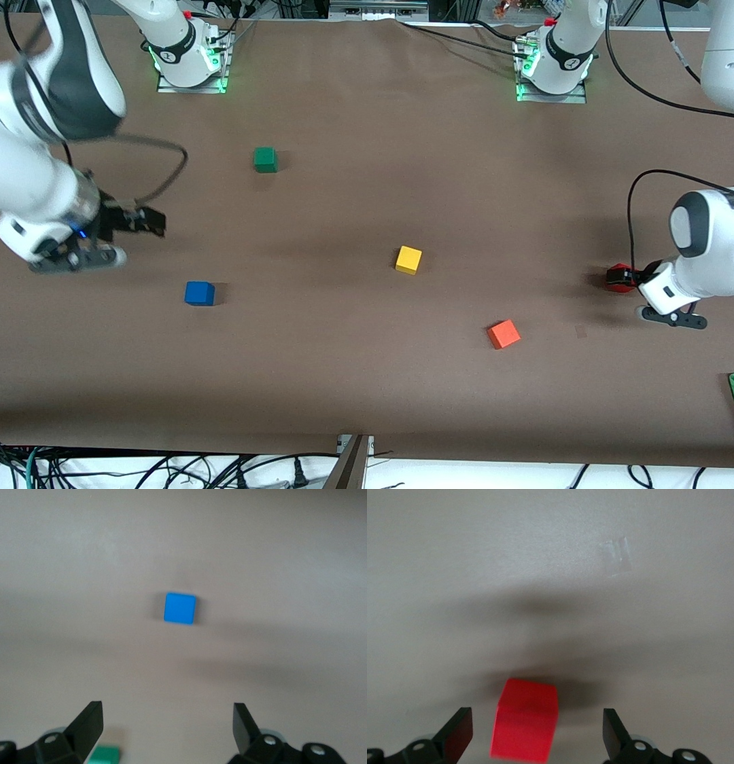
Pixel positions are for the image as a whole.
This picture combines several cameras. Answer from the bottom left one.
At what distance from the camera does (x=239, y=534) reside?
39.2 cm

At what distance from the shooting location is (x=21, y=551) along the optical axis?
0.41 metres

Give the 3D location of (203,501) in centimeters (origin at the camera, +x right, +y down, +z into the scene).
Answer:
(3.2, -21.8, 38.3)

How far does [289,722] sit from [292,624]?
0.21 metres

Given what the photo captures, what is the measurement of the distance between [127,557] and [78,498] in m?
0.13

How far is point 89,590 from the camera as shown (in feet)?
1.38

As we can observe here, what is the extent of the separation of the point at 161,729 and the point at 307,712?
0.31 m

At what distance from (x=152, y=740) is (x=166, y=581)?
0.34 metres

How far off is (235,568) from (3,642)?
487mm

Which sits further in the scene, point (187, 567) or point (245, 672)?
point (245, 672)

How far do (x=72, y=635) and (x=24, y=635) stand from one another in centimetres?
9.9

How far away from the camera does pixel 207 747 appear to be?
48.5cm

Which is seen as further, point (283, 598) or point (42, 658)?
point (42, 658)

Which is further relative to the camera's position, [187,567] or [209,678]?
[209,678]

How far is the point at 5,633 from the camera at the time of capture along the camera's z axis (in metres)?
0.45

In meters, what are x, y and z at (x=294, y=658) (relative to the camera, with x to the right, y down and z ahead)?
(0.217, 0.062, 0.437)

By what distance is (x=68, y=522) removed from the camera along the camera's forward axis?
0.40 meters

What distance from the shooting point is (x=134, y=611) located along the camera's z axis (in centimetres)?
42.7

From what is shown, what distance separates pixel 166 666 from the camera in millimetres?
449

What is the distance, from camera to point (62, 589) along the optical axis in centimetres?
42.2

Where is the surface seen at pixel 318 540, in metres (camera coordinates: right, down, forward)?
(0.238, -0.155, 0.390)
